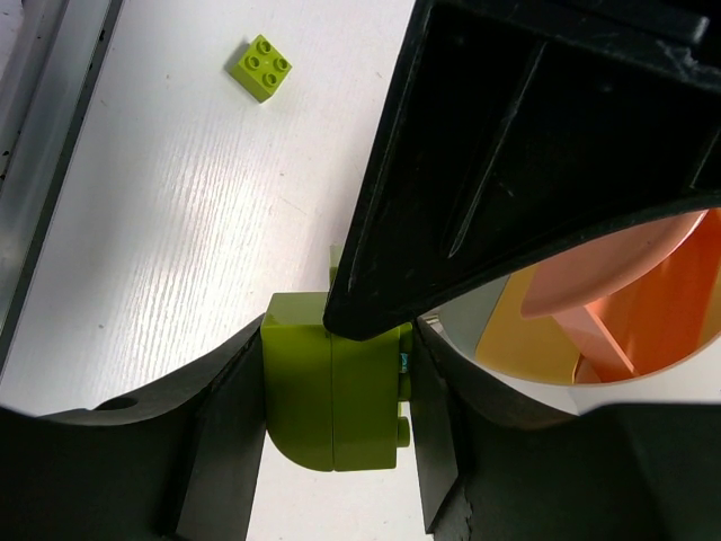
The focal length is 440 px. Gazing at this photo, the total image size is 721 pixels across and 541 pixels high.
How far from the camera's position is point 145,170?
0.944 feet

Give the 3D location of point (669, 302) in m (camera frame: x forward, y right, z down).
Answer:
(0.324, 0.229, 0.019)

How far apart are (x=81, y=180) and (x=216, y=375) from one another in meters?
0.24

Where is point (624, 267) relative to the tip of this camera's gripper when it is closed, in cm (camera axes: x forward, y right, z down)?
(7.2, 14.0, -2.1)

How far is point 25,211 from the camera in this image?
0.25m

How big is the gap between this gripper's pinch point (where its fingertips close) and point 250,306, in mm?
200

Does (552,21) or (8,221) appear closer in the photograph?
(552,21)

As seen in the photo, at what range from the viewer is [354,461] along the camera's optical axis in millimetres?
131

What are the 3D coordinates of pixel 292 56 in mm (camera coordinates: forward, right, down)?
(352, -55, -177)

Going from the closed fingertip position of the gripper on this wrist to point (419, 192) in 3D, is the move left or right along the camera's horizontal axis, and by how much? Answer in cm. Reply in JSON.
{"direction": "right", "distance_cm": 1.9}

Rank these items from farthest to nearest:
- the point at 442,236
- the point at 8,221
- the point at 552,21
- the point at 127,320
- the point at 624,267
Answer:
1. the point at 127,320
2. the point at 8,221
3. the point at 624,267
4. the point at 442,236
5. the point at 552,21

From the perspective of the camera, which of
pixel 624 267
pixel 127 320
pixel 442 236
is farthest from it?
pixel 127 320

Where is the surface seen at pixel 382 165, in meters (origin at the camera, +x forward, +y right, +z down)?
(0.095, 0.005, -0.024)

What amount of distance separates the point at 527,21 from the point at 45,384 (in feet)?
0.99

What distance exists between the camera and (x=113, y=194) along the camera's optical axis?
0.28 metres

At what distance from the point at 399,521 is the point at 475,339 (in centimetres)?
21.2

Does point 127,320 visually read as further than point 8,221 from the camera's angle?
Yes

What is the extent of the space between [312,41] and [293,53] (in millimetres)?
24

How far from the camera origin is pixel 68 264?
0.861 ft

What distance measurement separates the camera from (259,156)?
337mm

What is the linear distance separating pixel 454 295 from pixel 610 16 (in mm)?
62

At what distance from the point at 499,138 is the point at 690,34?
3.3 cm

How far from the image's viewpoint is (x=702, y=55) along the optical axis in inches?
2.87

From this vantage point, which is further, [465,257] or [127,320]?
[127,320]

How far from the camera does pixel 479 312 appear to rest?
0.37 m

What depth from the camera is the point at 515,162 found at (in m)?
0.09

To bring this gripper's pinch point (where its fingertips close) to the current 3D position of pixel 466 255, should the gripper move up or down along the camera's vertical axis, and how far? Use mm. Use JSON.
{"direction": "up", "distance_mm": 22}
